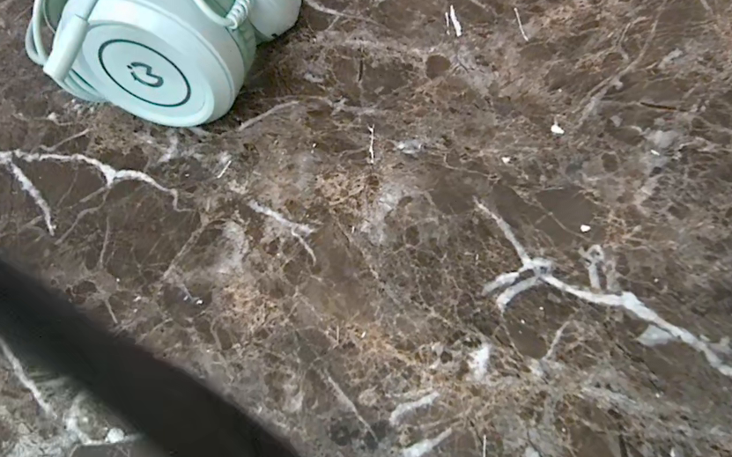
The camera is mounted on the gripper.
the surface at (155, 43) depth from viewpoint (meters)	0.32
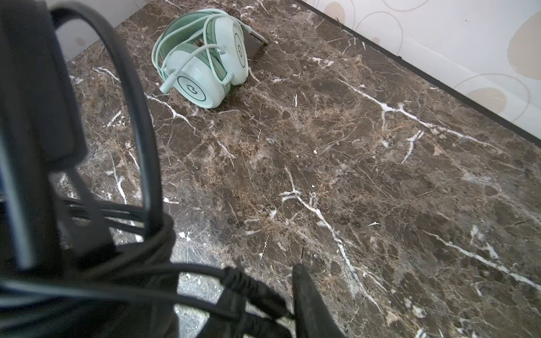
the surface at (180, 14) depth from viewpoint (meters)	0.46
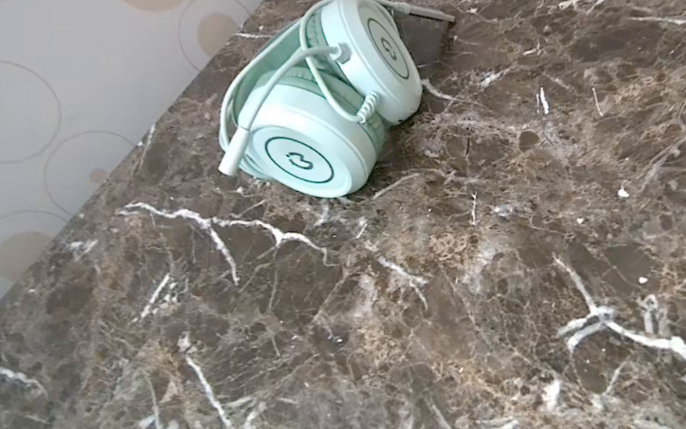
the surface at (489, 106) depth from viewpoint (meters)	0.40
